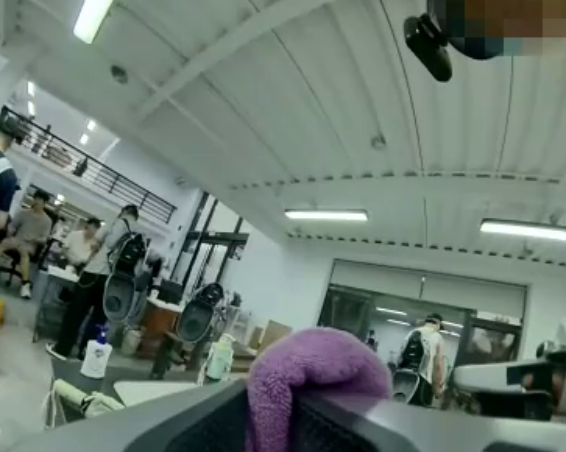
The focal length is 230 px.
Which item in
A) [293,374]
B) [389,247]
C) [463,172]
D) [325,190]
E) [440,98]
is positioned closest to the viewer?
[293,374]

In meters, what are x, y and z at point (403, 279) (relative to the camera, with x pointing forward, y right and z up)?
(3.973, 2.181, -0.912)

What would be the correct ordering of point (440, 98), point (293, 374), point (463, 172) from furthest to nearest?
point (463, 172), point (440, 98), point (293, 374)

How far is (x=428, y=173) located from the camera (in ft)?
7.447

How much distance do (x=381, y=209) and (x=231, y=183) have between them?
2.286 metres

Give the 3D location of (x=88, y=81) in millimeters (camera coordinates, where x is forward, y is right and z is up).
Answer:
(2003, -2129, 1758)

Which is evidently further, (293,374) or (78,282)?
(78,282)

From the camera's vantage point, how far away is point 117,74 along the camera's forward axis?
1555 mm

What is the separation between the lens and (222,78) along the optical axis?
1.935 metres

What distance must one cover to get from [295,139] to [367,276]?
2986 mm

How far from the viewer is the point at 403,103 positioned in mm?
1682

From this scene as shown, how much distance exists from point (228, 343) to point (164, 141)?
2.843 m

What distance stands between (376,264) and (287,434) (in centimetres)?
456.4

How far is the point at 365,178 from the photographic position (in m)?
2.737

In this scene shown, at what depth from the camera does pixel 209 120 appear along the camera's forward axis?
2.497 m

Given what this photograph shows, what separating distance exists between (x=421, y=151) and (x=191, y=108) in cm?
234.2

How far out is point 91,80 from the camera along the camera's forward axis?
6.647ft

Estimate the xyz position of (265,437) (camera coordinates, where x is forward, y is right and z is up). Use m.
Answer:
(0.072, -0.005, -0.086)

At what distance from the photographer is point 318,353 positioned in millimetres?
83

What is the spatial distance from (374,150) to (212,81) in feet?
5.383

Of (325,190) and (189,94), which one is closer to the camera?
(189,94)

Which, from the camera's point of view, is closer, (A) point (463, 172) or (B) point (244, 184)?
(A) point (463, 172)

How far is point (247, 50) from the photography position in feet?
5.365
